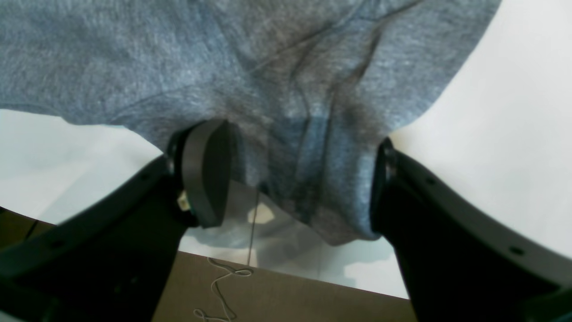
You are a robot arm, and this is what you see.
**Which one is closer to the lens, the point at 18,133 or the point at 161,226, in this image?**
The point at 161,226.

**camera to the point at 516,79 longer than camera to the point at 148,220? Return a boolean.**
True

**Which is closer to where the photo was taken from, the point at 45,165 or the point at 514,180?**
The point at 514,180.

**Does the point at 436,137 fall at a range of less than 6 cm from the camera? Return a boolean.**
False

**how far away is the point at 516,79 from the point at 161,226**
About 18.0 cm.

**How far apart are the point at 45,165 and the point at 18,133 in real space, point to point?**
About 2.6 cm.

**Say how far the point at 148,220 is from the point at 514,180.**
About 19.3 cm.

